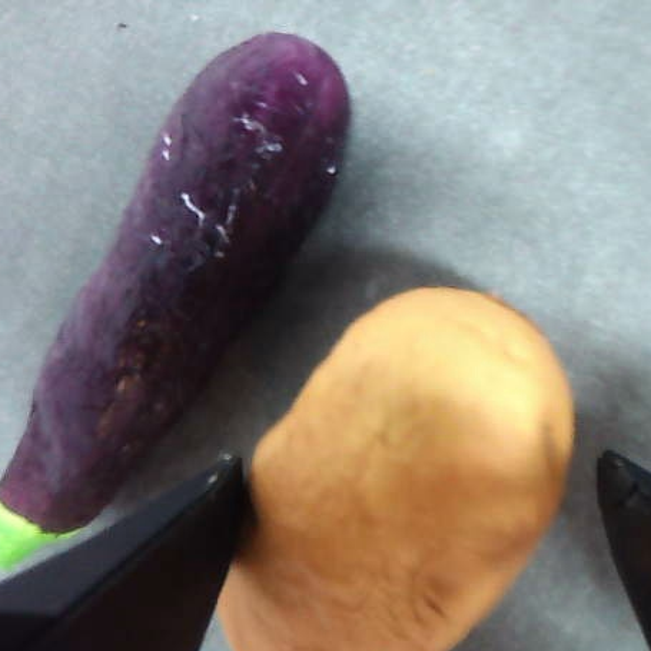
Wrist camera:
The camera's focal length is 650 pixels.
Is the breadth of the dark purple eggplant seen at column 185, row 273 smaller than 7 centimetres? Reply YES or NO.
YES.
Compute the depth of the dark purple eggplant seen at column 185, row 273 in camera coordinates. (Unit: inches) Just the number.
6.5
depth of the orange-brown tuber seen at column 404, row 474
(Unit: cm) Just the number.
11.2
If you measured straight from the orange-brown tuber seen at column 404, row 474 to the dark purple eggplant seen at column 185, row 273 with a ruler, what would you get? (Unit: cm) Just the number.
8.7
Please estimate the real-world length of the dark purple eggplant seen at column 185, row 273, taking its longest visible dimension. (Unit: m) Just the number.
0.168
